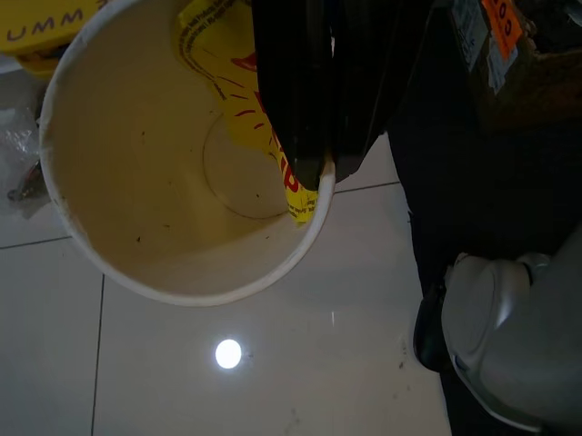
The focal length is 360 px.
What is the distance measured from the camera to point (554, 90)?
45.9 centimetres

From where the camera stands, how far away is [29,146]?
0.631 metres

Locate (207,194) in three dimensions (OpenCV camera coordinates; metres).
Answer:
(-0.039, -0.014, 0.166)

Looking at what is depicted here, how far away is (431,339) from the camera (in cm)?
52.8

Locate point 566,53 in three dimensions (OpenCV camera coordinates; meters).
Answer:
(0.301, -0.187, 0.390)

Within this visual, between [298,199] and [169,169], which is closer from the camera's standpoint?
[298,199]

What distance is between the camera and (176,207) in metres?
0.149

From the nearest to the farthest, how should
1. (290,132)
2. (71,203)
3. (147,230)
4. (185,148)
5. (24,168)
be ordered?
(290,132), (71,203), (147,230), (185,148), (24,168)

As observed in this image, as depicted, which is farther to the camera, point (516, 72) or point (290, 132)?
point (516, 72)

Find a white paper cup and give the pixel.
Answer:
(136, 183)

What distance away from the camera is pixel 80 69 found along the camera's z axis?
0.083 metres

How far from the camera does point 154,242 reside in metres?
0.124

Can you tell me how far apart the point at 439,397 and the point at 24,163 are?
80.0 centimetres

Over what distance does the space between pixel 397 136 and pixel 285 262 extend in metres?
0.569

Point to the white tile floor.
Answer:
[227, 364]

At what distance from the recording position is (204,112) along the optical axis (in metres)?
0.148

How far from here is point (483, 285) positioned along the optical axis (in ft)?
0.892

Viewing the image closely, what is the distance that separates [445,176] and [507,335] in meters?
0.410

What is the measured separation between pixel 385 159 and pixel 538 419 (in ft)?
1.529
